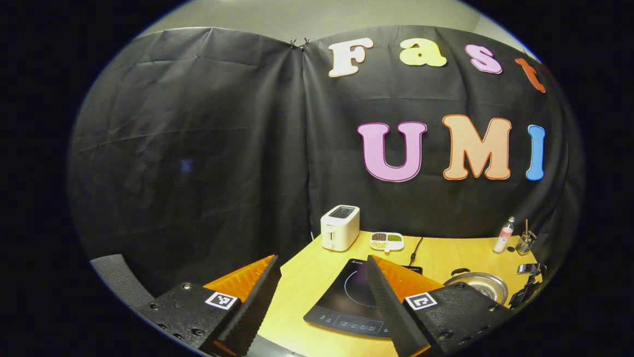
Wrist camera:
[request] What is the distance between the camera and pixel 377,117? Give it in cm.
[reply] 71.6 centimetres
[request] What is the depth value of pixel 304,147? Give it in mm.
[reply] 924 millimetres
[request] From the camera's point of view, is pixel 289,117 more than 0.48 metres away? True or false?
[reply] true
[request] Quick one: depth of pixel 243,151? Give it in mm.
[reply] 635 millimetres
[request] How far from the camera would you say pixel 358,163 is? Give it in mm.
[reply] 786 millimetres
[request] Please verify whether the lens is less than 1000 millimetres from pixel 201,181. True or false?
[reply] true
